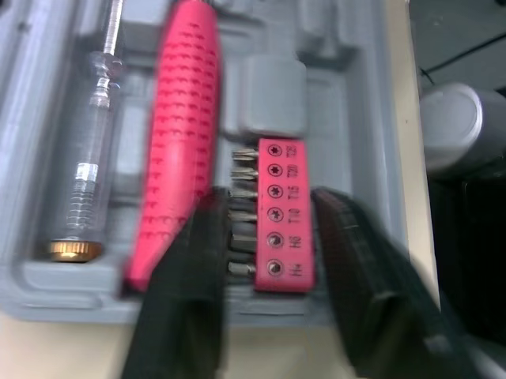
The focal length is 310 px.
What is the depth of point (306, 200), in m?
0.092
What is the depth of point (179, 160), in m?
0.093
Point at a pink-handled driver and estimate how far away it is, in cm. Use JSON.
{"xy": [177, 134], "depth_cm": 9.5}
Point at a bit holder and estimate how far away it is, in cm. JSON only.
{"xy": [284, 217], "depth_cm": 9.1}
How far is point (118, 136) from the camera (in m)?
0.102
